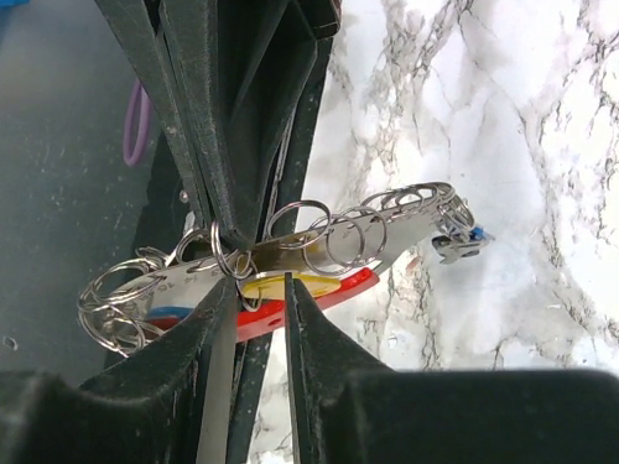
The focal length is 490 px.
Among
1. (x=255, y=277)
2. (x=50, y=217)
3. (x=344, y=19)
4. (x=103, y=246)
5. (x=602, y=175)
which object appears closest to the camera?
(x=255, y=277)

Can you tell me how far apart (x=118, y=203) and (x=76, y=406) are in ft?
1.430

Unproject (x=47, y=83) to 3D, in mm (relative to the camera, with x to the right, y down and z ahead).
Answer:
(-304, -172, 541)

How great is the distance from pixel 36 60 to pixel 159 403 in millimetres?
634

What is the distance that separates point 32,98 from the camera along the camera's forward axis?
0.547 m

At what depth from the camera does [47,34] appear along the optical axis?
0.564 meters

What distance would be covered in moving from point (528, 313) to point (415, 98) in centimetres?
16.1

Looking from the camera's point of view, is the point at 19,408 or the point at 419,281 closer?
the point at 19,408

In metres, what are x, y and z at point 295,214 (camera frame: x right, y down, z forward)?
(-0.011, -0.013, 0.364)

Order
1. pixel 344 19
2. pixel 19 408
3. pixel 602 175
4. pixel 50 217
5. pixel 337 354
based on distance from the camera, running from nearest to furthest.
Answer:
pixel 19 408 < pixel 337 354 < pixel 602 175 < pixel 344 19 < pixel 50 217

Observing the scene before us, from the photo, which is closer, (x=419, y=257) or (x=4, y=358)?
(x=419, y=257)

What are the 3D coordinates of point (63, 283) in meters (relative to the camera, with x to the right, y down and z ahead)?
(-0.235, 0.050, 0.451)

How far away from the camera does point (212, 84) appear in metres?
0.127

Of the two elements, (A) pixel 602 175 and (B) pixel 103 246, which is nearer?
(A) pixel 602 175

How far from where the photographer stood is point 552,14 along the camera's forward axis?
31.8 cm

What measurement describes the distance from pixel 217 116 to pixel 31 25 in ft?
1.987

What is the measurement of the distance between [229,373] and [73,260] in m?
0.384

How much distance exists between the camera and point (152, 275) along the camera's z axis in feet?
0.483

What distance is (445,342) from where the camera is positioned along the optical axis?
299 mm

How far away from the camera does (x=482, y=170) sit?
0.314 meters

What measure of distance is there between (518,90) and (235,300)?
0.254 m

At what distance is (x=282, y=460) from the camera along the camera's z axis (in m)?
0.324

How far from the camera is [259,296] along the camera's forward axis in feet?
0.528
